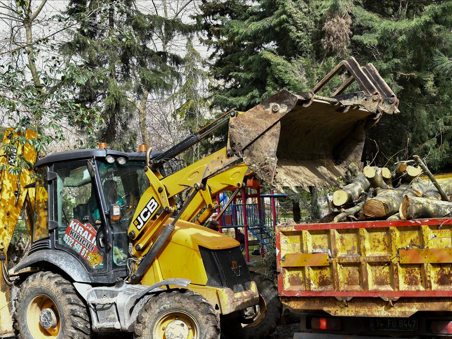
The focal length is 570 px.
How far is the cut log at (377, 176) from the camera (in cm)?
693.8
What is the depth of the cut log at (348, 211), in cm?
648.0
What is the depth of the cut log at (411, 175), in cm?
728.9
